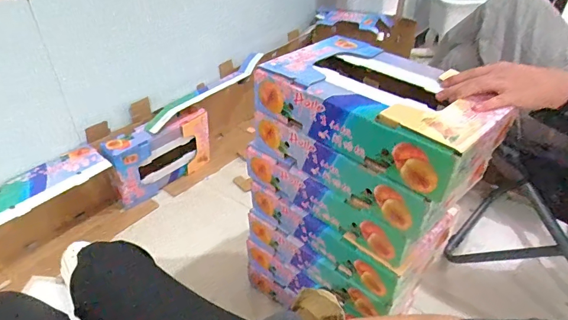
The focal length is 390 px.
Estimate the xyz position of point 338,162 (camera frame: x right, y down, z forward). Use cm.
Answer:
(9.8, 0.5, 69.8)

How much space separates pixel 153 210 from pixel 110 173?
0.657 ft

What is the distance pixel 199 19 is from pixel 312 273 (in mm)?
1117

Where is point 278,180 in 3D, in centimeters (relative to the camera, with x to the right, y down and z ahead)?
(-1.2, 4.5, 85.3)

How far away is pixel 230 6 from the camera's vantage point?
1614 mm

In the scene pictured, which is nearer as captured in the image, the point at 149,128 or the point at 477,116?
the point at 477,116

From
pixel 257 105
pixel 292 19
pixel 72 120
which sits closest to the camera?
pixel 257 105

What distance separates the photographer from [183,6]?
1.49 meters

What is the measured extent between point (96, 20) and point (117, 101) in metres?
0.28

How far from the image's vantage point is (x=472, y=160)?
2.035 feet

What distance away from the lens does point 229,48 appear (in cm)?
164.8

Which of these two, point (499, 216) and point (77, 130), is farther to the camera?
point (499, 216)

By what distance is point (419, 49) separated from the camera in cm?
227.3

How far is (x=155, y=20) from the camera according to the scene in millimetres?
1414

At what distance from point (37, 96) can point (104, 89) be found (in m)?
0.22

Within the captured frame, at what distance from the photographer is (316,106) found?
666 millimetres

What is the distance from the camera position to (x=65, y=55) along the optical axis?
1160mm

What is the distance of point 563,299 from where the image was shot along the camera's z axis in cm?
111.3

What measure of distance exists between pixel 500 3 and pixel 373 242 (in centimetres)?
61.8

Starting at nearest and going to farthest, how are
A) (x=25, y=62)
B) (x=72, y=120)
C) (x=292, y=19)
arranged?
(x=25, y=62)
(x=72, y=120)
(x=292, y=19)

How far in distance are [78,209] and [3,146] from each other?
304 millimetres

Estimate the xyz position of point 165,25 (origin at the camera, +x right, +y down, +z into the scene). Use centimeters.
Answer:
(-45.2, -51.0, 144.6)

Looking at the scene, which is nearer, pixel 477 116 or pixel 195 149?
pixel 477 116
